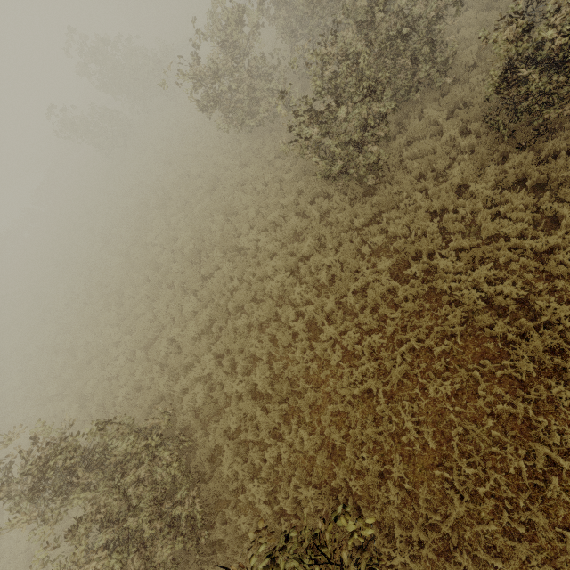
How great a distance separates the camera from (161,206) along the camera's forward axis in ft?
56.6

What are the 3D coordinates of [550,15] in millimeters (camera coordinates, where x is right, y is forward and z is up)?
(4832, 5180, 4896)

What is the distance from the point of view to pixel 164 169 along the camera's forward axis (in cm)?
1955

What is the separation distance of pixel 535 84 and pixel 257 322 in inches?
366

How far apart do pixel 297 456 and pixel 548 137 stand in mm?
10980

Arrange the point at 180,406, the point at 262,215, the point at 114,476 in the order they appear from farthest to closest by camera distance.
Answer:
1. the point at 262,215
2. the point at 180,406
3. the point at 114,476

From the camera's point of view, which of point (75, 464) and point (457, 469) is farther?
point (75, 464)

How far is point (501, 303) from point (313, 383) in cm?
503

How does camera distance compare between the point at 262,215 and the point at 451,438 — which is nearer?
the point at 451,438

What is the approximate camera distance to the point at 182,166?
19109 millimetres

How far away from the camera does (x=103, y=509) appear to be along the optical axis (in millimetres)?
6191

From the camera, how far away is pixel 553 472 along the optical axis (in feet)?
16.9

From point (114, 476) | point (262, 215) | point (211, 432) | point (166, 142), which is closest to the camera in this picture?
point (114, 476)

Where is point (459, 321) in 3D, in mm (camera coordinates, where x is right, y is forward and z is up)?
(4126, 6754, -855)

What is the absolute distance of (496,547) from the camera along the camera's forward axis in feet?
16.8

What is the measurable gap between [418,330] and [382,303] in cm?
118

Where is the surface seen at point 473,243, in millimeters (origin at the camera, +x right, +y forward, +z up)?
(4905, 7422, 1078)

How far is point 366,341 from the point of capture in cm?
734

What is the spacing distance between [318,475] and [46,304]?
2162 centimetres

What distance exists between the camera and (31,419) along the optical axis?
48.1 ft

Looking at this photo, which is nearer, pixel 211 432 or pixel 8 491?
pixel 8 491
